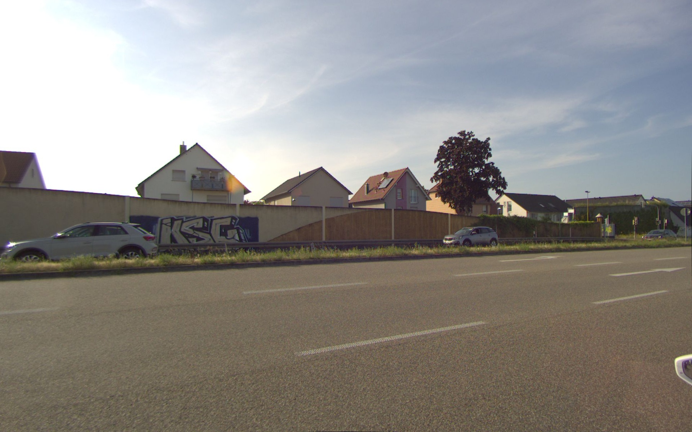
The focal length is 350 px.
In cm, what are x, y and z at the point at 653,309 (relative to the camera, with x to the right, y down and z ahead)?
(521, 150, 606)

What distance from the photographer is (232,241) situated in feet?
68.4

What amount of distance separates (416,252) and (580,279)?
6.39m

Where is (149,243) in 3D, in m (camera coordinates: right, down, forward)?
(-6.89, 0.82, 12.25)

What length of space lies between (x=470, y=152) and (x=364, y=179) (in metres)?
26.2

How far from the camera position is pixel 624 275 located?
982 cm

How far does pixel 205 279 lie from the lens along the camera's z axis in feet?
28.2

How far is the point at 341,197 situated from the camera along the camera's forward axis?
50.0 m

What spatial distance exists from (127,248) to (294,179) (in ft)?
125

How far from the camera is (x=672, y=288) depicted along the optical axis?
796cm

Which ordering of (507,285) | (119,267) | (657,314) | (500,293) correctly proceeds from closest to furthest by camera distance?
(657,314) → (500,293) → (507,285) → (119,267)

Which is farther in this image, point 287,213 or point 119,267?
point 287,213

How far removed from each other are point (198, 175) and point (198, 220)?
22.0 meters

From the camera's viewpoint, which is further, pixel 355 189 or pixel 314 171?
pixel 355 189

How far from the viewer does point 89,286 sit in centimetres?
774

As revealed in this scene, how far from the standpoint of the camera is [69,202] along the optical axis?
18.6m

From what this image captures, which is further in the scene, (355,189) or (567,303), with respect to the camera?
(355,189)

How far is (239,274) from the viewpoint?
9455 mm

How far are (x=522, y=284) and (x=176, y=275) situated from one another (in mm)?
8586

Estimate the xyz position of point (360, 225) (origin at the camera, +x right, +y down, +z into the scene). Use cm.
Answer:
(90, 50, 2701)

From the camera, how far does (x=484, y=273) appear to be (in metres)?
9.89

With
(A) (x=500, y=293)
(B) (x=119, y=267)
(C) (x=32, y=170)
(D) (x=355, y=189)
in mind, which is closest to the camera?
(A) (x=500, y=293)

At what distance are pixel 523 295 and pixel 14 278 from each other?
1174 cm
